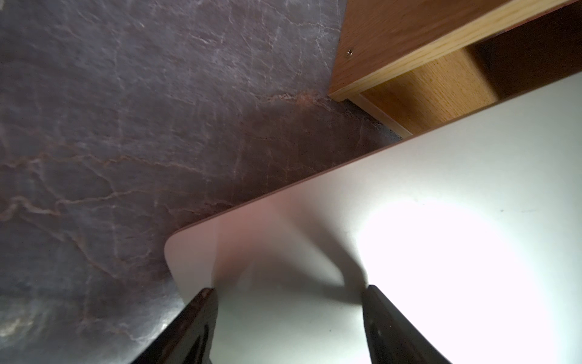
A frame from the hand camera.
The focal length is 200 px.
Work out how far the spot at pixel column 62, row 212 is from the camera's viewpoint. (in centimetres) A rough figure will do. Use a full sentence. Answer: Seen from the camera, the spot at pixel column 62, row 212 lies at a depth of 9 centimeters.
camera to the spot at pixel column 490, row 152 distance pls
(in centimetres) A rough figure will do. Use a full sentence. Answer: Along the camera's viewing axis, the spot at pixel column 490, row 152 is 9 centimeters out.
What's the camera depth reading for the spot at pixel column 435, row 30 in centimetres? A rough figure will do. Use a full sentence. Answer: The camera is separated from the spot at pixel column 435, row 30 by 10 centimeters.
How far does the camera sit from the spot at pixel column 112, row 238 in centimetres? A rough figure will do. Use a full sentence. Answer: Relative to the camera, the spot at pixel column 112, row 238 sits at a depth of 10 centimeters.
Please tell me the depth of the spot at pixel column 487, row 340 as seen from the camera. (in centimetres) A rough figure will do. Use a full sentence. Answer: The camera sees the spot at pixel column 487, row 340 at a depth of 10 centimeters.
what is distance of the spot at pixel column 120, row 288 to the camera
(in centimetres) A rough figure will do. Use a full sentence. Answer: The spot at pixel column 120, row 288 appears at a camera distance of 10 centimeters.
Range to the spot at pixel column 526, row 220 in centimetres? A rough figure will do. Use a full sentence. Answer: The z-distance from the camera to the spot at pixel column 526, row 220 is 9 centimeters.
